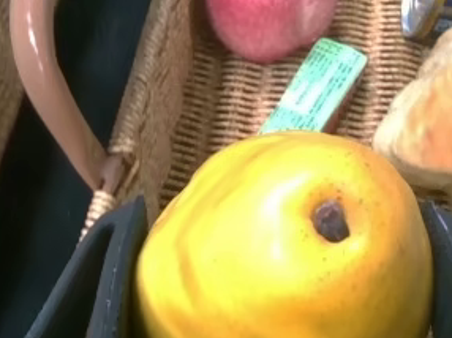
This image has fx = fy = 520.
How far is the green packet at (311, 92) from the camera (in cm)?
27.8
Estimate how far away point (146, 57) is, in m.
0.213
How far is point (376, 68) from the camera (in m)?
0.292
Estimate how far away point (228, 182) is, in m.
0.106
